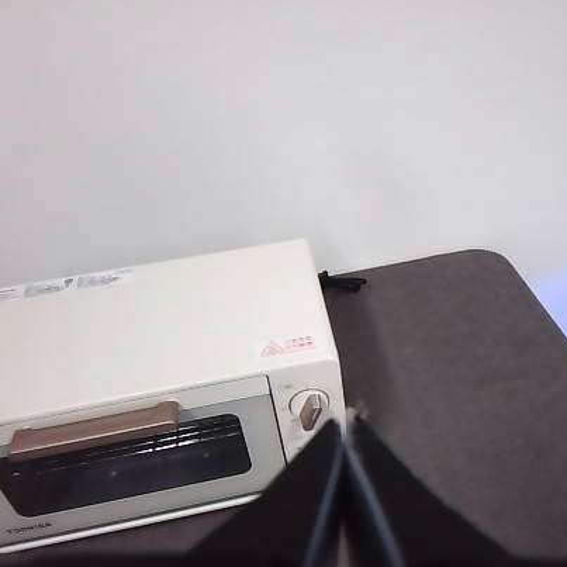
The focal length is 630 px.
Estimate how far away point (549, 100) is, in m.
0.901
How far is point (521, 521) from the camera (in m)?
0.649
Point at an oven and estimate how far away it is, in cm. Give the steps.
Location: (141, 335)
Opposite edges: (98, 271), (148, 524)
Size in pixels = sqrt((148 - 98)**2 + (524 - 271)**2) = 258 px
True size ~ 26.6 cm
Depth = focal length * true size / size in pixels = 630 * 26.6 / 258 = 65.0 cm
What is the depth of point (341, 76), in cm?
81.1
